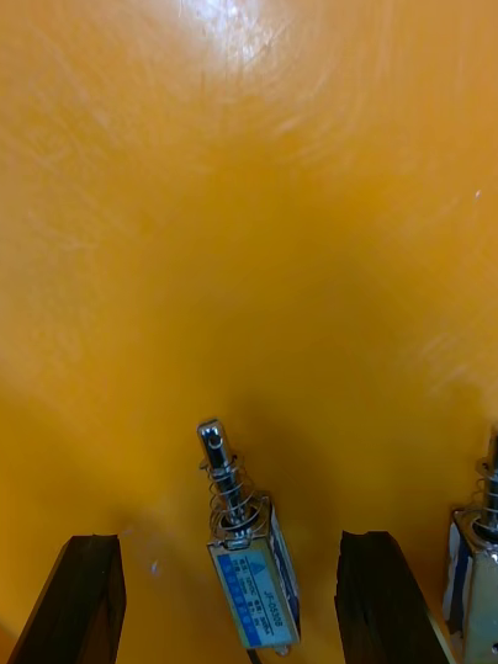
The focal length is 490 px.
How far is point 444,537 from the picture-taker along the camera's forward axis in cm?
11.5

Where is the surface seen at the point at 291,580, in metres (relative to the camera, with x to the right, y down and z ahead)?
(0.010, 0.057, 0.111)

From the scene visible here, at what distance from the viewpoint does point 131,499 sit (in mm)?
115

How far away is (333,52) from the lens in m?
0.085

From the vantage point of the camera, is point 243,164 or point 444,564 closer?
point 243,164

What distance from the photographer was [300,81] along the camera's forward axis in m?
0.086

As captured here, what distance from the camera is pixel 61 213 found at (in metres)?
0.095

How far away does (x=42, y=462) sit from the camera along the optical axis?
11.2 cm

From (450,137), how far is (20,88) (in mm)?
81

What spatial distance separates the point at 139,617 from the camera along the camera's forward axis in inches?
4.95

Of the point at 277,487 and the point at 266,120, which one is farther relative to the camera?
the point at 277,487

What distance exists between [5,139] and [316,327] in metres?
0.071

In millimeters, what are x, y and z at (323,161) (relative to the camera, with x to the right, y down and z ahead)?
(14, -32, 90)

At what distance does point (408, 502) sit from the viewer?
112 millimetres

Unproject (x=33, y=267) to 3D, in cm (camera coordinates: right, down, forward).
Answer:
(-4.4, -1.3, 9.8)

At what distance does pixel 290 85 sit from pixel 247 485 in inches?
3.22

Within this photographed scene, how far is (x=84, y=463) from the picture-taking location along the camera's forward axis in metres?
0.112

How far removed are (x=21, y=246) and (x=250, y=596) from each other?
3.43 inches

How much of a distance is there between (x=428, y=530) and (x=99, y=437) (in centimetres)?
7.9

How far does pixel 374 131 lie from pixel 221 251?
3.6cm

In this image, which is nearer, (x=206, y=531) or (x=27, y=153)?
(x=27, y=153)
